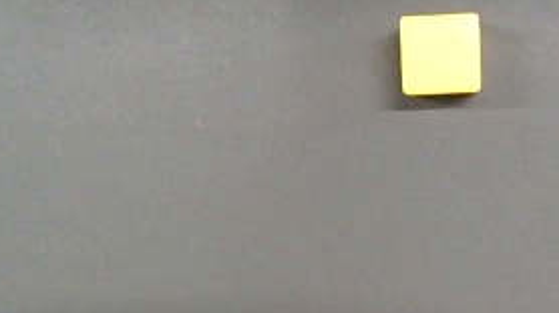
The span of the block at 437,43 from edge to edge is 4.9 centimetres.
Looking through the camera, the block at 437,43 is about 48.9 centimetres away.
